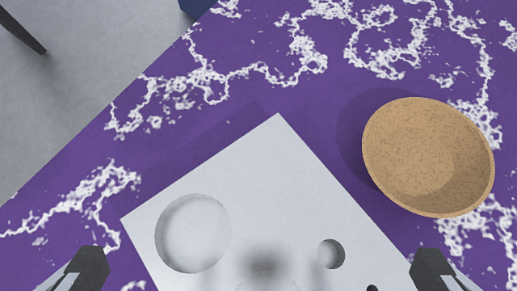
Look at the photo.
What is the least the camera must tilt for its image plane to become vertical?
68 deg
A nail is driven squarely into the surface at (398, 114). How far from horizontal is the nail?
42 deg
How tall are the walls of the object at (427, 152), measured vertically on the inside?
2 cm
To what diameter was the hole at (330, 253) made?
2 cm
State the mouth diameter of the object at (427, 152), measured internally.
9 cm
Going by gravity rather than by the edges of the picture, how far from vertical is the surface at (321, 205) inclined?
90 deg
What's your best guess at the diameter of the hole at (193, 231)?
5 cm
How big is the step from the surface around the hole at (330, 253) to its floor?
2 cm
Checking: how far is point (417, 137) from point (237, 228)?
17 cm
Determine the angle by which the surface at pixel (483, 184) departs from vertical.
31 deg
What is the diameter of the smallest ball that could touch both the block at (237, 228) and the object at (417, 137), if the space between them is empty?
2 cm
